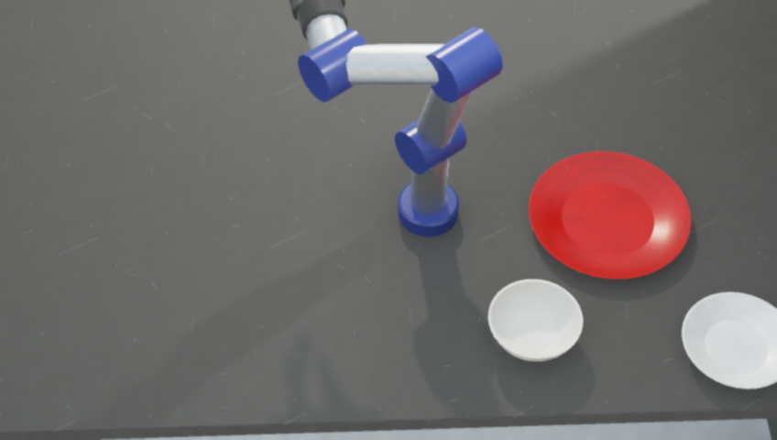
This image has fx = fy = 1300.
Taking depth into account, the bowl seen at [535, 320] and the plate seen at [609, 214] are 0.24 m apart.
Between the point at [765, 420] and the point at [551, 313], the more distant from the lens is the point at [765, 420].
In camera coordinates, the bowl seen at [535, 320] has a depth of 1.94 m.
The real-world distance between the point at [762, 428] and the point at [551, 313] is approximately 0.90 m.
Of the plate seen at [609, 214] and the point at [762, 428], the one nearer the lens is the plate seen at [609, 214].
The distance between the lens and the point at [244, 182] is 2.11 m.
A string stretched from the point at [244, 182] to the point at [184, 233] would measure 0.13 m.
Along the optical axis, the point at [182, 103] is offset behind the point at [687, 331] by 0.31 m.
